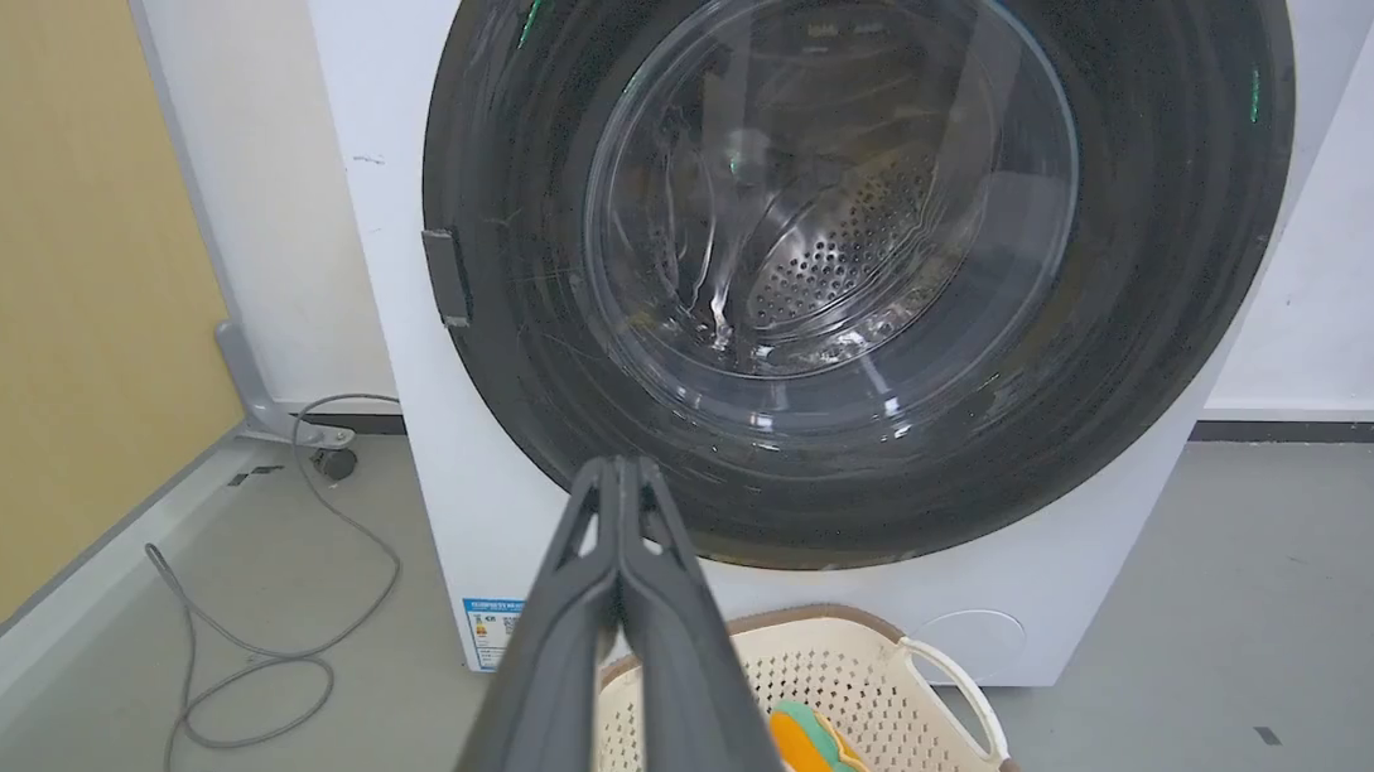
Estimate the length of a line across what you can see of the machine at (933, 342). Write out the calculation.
Actual size ≈ 55.4 cm
Edge pixels: (387, 342), (1228, 342)
Size in the image = 1228 - 387 = 841 px
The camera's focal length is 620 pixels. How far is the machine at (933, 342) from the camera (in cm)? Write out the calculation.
Depth = focal length · actual size / size in the image = 620 · 55.4 / 841 = 40.8 cm
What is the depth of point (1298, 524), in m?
0.847
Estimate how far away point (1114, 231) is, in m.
0.354
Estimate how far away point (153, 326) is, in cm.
88.1
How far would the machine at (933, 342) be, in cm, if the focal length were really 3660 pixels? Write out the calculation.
Depth = focal length · actual size / size in the image = 3660 · 55.4 / 841 = 241.1 cm
